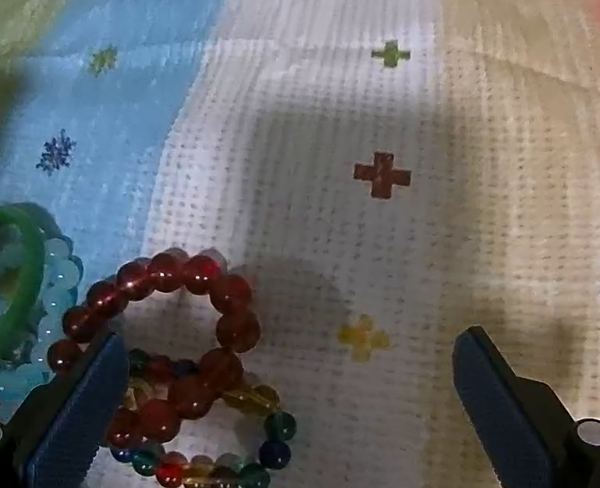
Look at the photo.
distance from camera to the spot at column 122, row 376? (in millimetres) 107 mm
How far would I have to move to get from the spot at column 303, row 23 to the spot at column 122, row 376 in a straight line? (in millimetres) 172 mm
How much distance separates the camera from the spot at column 303, row 23? (in millimetres) 205 mm
Please compute the straight-line distance between the spot at column 157, row 473 and the spot at column 441, row 285. (in millimetres) 110 mm
what's the real distance the spot at column 343, row 168 to the spot at column 379, row 229
(in millimetres) 28 mm
